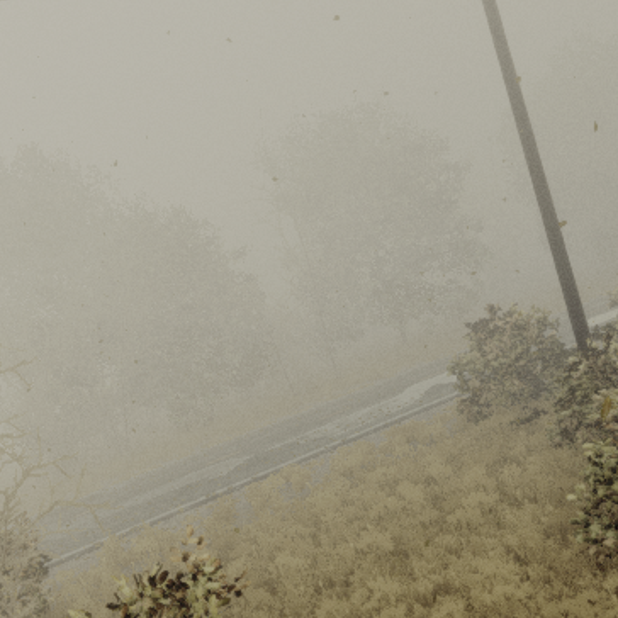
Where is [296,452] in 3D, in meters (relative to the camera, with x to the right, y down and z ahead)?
(-0.49, 4.83, 17.87)

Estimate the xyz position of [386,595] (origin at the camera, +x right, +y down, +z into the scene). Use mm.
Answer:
(1106, 4231, 7905)

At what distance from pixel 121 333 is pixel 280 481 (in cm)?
1886

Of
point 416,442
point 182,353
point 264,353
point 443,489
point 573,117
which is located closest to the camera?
point 443,489

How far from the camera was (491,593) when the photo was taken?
24.3ft

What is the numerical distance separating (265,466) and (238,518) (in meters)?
3.75

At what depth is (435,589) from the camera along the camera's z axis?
27.1ft

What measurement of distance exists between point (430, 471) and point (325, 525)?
263 cm

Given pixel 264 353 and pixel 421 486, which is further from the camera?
pixel 264 353

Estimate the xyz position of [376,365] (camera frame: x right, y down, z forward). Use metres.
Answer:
(3.50, 3.29, 30.78)

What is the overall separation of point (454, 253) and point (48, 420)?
992 inches

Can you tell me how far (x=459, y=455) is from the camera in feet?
43.6

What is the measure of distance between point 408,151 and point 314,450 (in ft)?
71.1

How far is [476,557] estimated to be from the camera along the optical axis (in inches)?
337

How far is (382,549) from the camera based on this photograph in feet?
31.0

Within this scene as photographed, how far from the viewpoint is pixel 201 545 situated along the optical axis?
17.5 feet

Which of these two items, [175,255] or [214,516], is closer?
[214,516]

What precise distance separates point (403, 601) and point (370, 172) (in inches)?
1165

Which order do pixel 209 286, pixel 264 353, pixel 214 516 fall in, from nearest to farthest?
pixel 214 516 → pixel 264 353 → pixel 209 286

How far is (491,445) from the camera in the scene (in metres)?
14.4

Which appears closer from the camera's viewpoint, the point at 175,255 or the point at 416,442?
the point at 416,442
